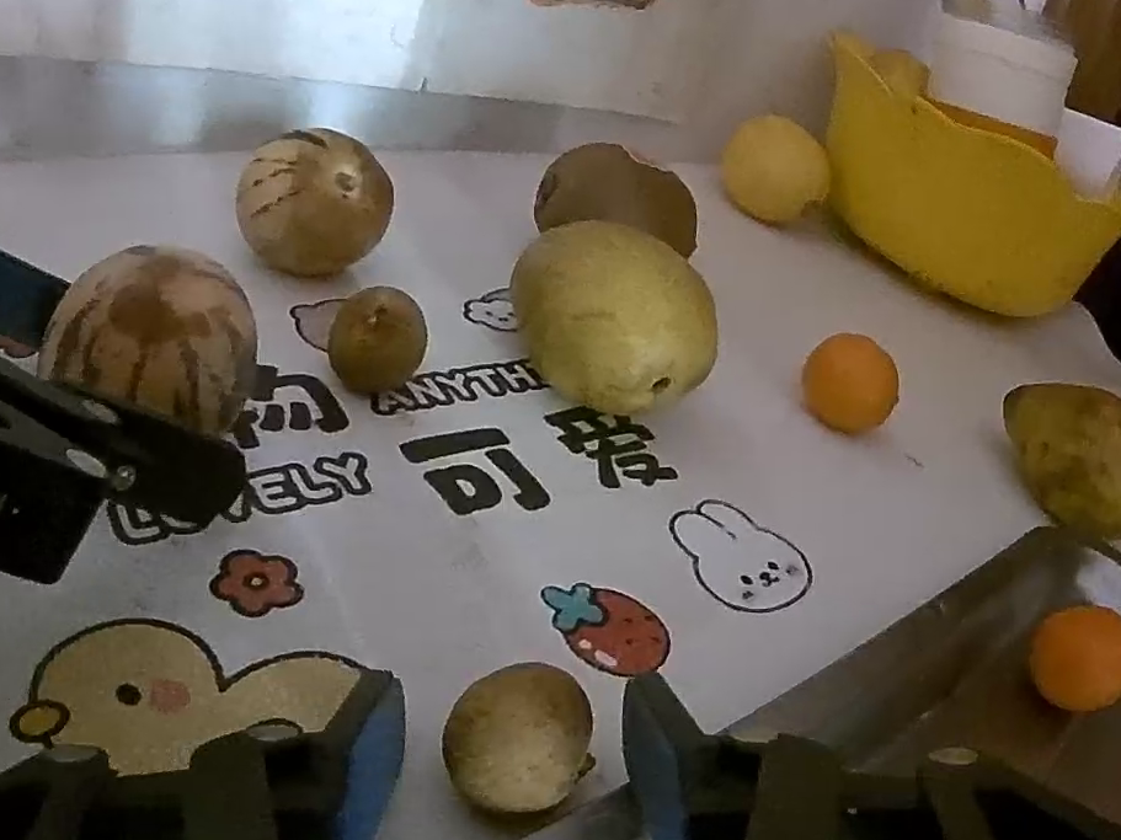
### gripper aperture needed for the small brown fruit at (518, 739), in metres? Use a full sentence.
To grasp the small brown fruit at (518, 739), the gripper must open about 0.026 metres.

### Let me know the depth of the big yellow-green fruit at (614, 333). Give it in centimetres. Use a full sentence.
The distance between the lens and the big yellow-green fruit at (614, 333) is 24.4 centimetres.

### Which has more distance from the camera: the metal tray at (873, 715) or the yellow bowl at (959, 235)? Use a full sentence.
Comparing how far the yellow bowl at (959, 235) and the metal tray at (873, 715) are from the camera, the farther is the yellow bowl.

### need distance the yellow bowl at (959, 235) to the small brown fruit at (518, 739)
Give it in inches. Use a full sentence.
The segment joining the yellow bowl at (959, 235) and the small brown fruit at (518, 739) has a length of 15.1 inches.

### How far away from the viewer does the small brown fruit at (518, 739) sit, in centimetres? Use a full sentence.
From the viewpoint of this photo, the small brown fruit at (518, 739) is 15.1 centimetres away.

